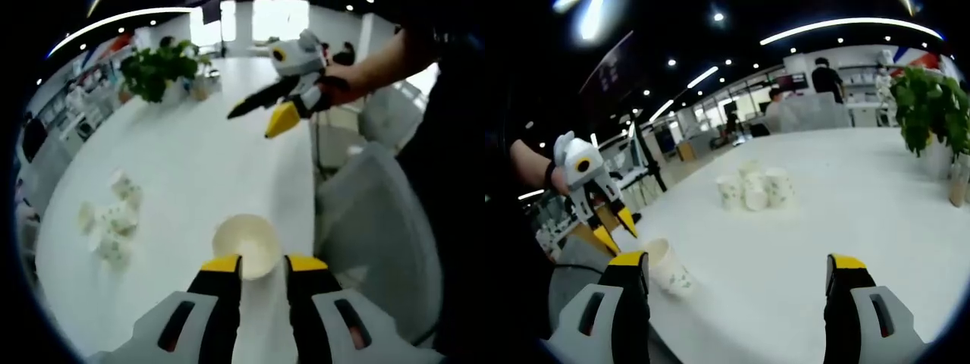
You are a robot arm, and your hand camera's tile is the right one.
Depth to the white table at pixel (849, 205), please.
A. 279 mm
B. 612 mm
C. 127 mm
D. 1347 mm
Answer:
A
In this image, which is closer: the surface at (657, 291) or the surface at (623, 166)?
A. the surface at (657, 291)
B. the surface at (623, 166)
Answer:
A
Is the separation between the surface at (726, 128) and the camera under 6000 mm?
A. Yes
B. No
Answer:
A
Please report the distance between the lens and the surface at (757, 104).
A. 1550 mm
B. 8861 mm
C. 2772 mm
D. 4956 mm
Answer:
D
